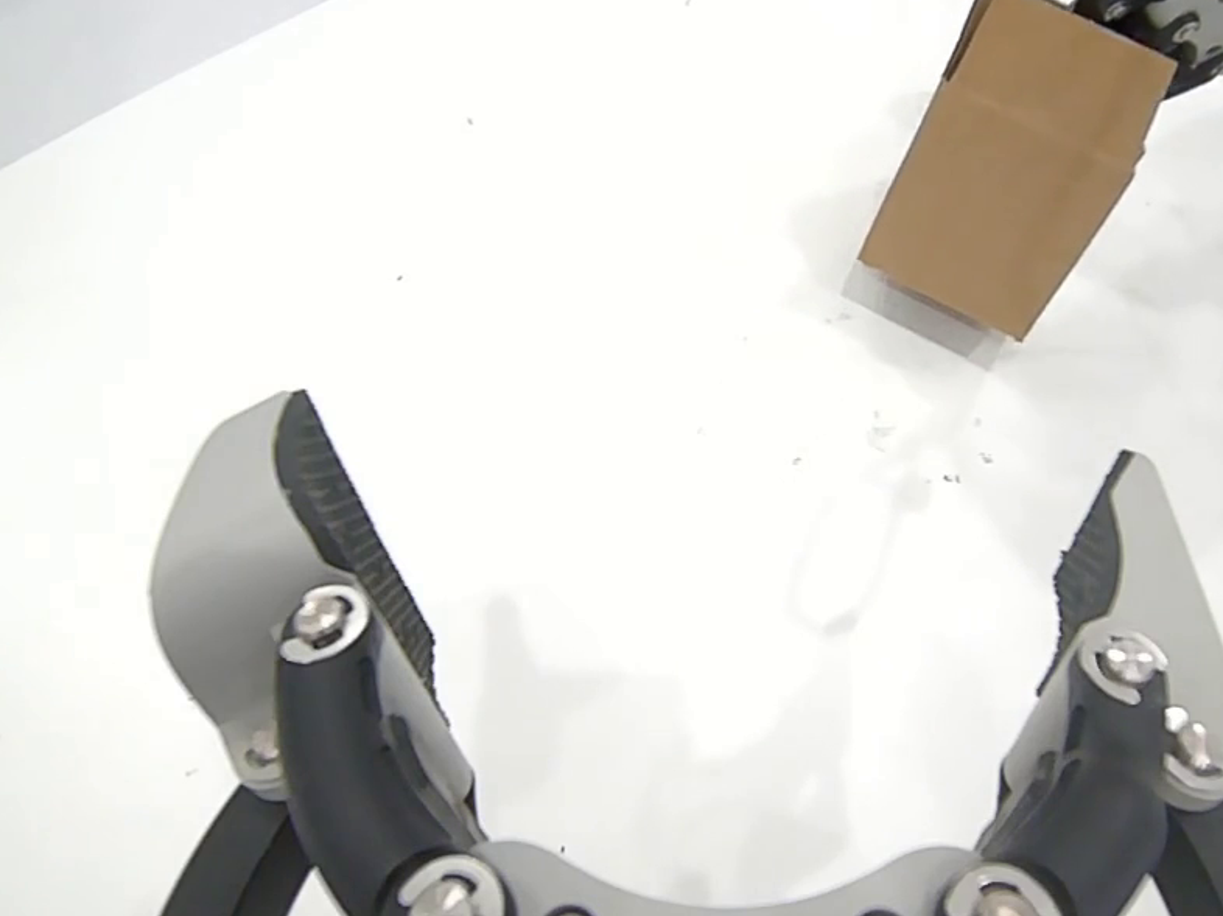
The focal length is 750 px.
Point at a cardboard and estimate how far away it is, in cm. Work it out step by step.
Position in the image: (1027, 150)
Endpoints: (964, 31), (1154, 108)
Span in pixels = sqrt((1154 - 964)^2 + (108 - 31)^2) = 205 px
Real span ≈ 7.1 cm
Distance = focal length * real span / span in pixels = 750 * 7.1 / 205 = 26.0 cm
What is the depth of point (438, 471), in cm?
28.0
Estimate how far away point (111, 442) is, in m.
0.267
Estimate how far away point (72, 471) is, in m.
0.259
